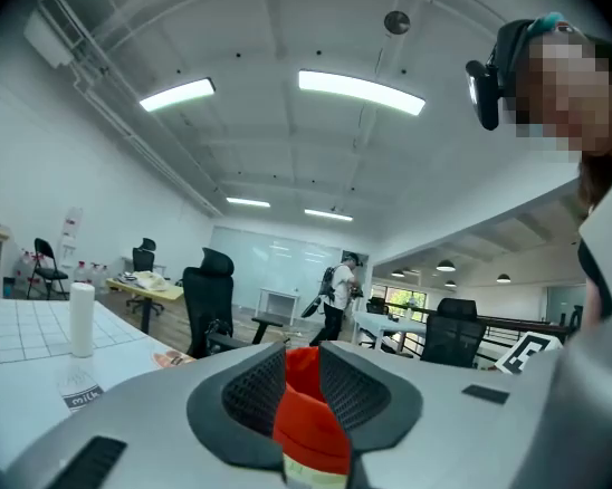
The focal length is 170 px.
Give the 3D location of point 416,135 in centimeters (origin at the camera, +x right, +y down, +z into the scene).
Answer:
(195.2, -198.1, 247.1)

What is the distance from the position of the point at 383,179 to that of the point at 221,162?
424.9cm

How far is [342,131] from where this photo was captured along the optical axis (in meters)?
2.863

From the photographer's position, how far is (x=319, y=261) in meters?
5.055

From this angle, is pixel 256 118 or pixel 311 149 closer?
pixel 256 118

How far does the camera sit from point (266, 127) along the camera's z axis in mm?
3025

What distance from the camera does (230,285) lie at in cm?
123.6

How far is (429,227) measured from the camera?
2807 mm

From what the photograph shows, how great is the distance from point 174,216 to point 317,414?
5179mm

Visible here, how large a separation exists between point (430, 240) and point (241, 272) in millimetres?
4891

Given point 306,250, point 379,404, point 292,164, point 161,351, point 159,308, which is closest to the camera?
point 379,404

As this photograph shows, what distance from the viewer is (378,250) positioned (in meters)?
5.199

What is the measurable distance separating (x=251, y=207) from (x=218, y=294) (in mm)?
4971

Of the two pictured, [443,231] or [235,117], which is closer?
[443,231]

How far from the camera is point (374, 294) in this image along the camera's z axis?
5604 millimetres

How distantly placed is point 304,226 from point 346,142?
9.360 feet

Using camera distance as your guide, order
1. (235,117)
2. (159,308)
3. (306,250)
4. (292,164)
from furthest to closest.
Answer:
1. (306,250)
2. (292,164)
3. (235,117)
4. (159,308)

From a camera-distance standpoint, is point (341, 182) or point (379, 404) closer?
point (379, 404)

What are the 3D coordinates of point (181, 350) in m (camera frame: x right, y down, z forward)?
(-1.497, 1.239, 1.504)

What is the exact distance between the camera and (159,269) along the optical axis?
3207 mm

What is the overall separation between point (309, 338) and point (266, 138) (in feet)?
13.868

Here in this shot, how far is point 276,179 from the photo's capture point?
15.327 ft

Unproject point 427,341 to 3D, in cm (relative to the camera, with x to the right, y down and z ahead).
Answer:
(108.2, 83.1, 116.5)
